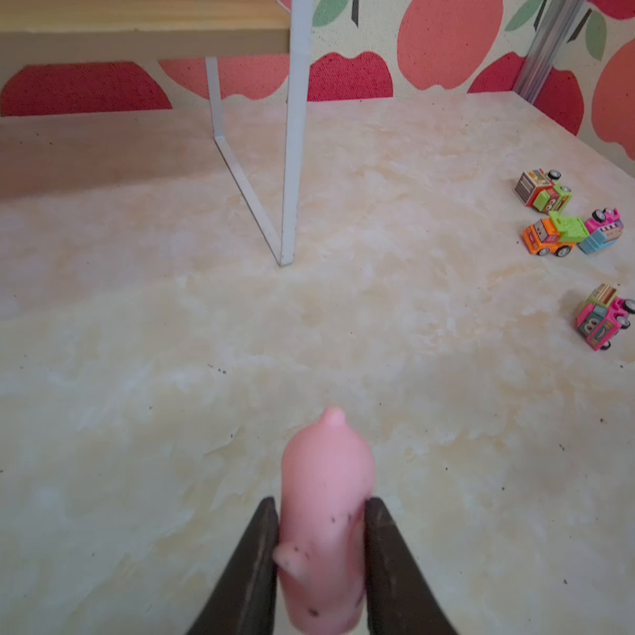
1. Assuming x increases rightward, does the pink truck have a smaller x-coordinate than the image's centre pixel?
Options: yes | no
no
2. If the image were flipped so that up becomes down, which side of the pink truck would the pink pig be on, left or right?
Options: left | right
left
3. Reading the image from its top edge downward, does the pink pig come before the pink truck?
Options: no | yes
no
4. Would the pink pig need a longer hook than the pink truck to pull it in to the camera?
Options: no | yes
no
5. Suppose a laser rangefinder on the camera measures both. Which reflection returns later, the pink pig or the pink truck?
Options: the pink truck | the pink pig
the pink truck
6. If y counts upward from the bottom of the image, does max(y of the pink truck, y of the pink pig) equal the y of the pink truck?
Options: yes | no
yes
